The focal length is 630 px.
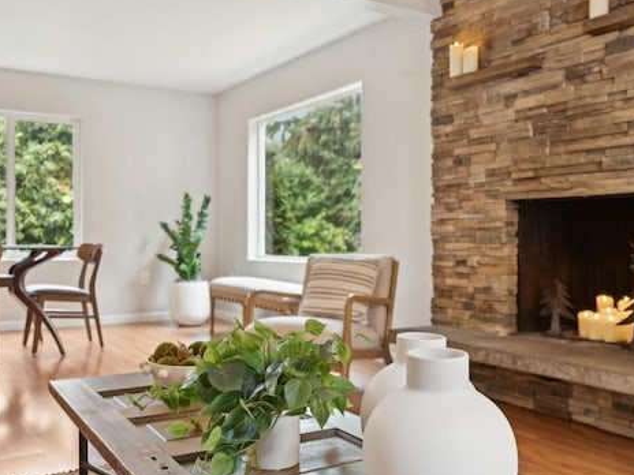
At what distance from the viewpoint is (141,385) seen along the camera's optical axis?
1.85 meters

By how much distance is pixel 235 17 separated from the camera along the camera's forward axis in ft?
14.9

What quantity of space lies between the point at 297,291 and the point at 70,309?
275cm

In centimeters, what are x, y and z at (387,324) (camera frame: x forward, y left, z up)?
(348, -39, -48)

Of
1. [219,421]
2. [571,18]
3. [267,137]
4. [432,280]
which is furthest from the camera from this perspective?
[267,137]

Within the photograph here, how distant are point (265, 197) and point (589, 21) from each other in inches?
154

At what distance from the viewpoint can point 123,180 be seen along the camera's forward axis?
646 cm

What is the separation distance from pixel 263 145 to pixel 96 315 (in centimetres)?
237

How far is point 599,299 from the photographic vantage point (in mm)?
3176

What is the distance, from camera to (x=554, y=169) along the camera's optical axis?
307cm

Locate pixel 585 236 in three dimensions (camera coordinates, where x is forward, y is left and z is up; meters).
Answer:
(3.47, -1.49, 0.00)

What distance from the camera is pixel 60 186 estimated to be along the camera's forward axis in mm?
6232

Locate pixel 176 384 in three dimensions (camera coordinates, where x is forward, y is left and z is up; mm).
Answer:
(1456, 326, -343)

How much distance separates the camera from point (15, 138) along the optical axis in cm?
604

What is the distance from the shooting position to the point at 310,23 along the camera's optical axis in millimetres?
4656

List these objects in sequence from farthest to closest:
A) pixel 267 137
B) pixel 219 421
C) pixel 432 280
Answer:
pixel 267 137
pixel 432 280
pixel 219 421

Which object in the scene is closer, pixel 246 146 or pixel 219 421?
pixel 219 421

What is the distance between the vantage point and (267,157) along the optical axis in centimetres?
628

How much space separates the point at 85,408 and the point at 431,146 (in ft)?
9.50

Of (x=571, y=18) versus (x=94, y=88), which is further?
(x=94, y=88)

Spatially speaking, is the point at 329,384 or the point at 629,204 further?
the point at 629,204

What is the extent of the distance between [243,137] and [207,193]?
0.88 m

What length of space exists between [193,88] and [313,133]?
1844mm
